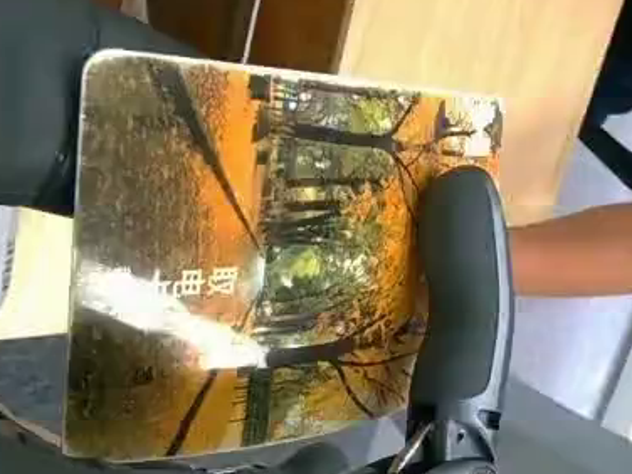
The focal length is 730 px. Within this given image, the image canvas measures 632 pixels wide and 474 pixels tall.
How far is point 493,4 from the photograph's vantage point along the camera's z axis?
1.455 ft

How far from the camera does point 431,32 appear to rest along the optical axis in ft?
1.37

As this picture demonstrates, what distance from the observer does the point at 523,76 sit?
0.50 metres

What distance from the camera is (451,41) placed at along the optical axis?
43.4 centimetres

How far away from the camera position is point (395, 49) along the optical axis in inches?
15.97

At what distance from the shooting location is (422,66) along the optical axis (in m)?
0.43

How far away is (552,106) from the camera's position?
21.07 inches
